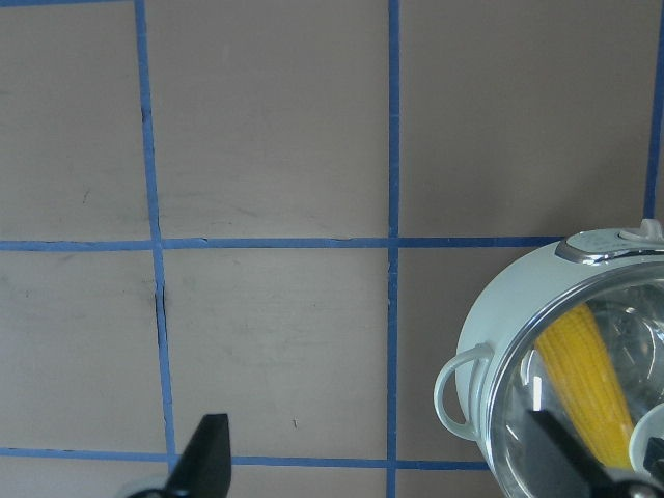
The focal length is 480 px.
Sideways adjustment for the lid at (584, 363)?
=> right: 18.5 cm
The gripper must shift which way to line up with the corn at (571, 347), left or right?
=> right
Along the tool's pointing axis, how far past the tip is the lid at (584, 363)?
=> 21.4 cm
